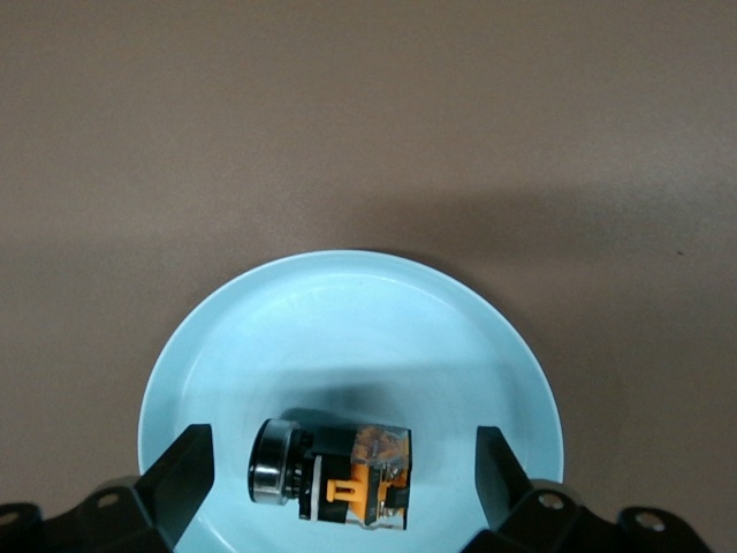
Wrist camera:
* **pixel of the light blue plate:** [346, 311]
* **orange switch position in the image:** [334, 476]
